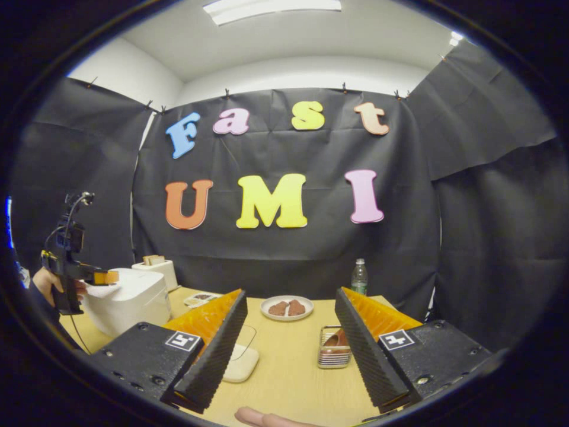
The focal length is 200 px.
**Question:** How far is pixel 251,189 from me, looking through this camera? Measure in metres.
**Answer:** About 0.976 m

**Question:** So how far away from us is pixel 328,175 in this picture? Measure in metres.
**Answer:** About 0.943 m

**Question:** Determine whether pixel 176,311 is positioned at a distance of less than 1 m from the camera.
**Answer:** Yes

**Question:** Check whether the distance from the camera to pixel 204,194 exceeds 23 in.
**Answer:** Yes

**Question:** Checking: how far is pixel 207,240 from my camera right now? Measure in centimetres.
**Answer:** About 91.9 cm

